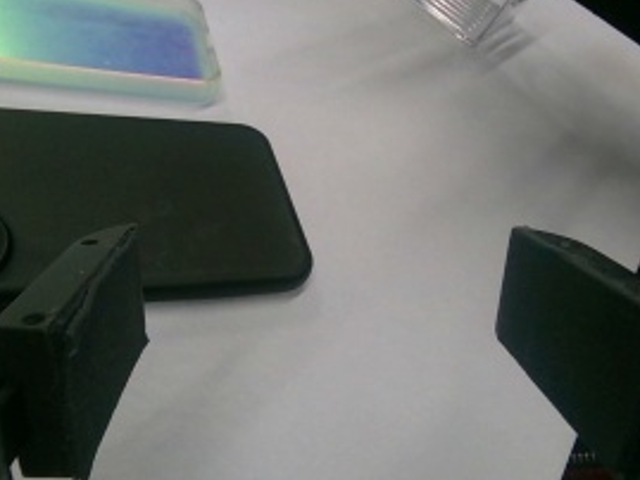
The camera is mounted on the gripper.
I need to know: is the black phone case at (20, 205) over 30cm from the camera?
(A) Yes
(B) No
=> B
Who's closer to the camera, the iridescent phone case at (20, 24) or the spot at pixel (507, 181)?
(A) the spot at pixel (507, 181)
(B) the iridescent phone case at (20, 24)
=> B
